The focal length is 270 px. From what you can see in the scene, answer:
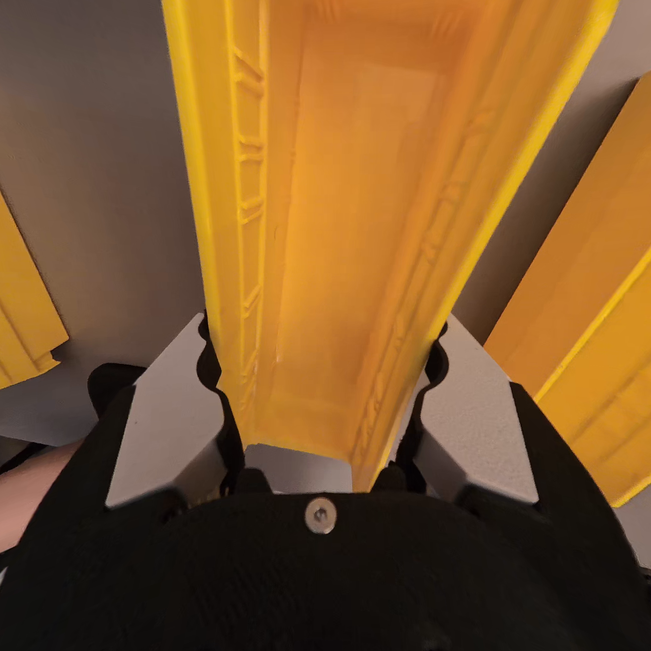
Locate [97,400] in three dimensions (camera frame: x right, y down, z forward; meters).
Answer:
(-0.310, 0.102, 0.372)

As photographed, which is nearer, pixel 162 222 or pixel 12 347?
pixel 162 222

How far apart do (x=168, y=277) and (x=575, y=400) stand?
1.367 feet

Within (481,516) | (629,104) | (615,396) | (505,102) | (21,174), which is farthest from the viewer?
(21,174)

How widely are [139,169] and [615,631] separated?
34.9 cm

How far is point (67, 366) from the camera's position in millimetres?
377

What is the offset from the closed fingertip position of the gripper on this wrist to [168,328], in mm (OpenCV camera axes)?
(-185, 16, 170)

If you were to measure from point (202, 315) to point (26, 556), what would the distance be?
8.4 centimetres

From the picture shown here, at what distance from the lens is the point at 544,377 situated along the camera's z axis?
0.567 feet

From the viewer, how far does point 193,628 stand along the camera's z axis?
3.8 cm

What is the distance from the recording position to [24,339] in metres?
0.299

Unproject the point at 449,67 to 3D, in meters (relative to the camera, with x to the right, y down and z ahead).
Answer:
(0.065, -0.135, 0.142)

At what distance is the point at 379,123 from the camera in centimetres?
15.8

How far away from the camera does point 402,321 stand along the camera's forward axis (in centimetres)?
14.4

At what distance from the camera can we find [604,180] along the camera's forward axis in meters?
0.176

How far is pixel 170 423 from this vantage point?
0.235ft

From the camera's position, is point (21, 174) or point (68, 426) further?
point (68, 426)

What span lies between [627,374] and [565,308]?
10.3 centimetres

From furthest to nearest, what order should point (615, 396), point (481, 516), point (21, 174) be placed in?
point (21, 174) → point (615, 396) → point (481, 516)

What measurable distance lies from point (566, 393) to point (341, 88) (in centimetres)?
31.3

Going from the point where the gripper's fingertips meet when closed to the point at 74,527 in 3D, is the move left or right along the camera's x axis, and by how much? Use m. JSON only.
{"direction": "left", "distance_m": 0.046}

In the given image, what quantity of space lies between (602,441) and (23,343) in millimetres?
564

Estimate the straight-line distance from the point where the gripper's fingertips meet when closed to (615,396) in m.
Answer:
0.253

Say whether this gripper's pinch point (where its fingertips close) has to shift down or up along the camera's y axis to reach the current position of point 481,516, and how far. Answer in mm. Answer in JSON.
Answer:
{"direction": "down", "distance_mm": 51}

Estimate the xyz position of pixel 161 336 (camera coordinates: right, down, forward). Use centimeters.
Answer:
(-19.8, 1.3, 33.0)

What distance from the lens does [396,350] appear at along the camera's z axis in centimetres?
14.3

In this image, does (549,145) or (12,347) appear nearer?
(549,145)
